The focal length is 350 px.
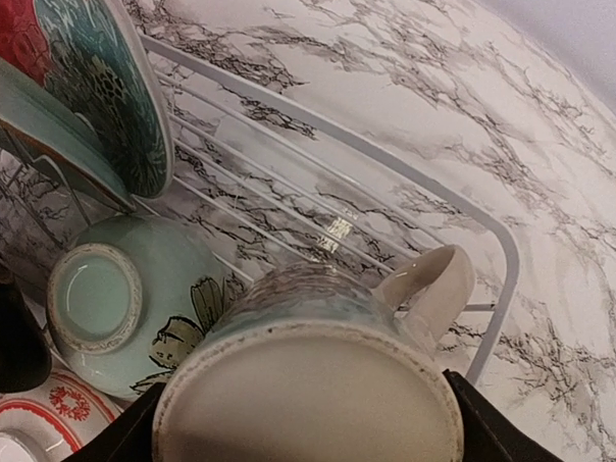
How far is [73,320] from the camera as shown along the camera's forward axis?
13.6 centimetres

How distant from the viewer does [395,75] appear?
0.299 m

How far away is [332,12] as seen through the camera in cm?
31.6

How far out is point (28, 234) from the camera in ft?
0.734

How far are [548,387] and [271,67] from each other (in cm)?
37.1

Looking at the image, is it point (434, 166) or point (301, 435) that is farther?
point (434, 166)

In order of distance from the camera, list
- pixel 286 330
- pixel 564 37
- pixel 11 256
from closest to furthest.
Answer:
pixel 286 330, pixel 11 256, pixel 564 37

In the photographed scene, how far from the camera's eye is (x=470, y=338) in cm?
24.0

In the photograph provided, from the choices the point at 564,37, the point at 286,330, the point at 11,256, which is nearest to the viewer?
the point at 286,330

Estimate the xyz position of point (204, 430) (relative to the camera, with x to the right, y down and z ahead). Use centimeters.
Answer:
(-2.3, 4.6, 6.9)

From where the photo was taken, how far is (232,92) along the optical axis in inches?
10.85

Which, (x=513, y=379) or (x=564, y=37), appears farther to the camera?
(x=564, y=37)

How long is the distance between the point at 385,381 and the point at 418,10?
0.404 metres

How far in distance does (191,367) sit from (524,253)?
289 millimetres

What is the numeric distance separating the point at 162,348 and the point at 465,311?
211 mm

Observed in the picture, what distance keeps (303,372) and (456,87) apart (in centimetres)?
32.6

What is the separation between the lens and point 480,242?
0.263 metres

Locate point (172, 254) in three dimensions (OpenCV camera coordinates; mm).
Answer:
(-67, 12, 167)

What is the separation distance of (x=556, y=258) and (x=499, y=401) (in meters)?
0.139

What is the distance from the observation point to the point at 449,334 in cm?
24.0

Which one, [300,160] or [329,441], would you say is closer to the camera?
[329,441]

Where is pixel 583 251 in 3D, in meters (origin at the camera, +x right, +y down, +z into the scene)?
(0.273, 0.021, 0.274)

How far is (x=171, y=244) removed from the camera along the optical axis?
17.0 centimetres
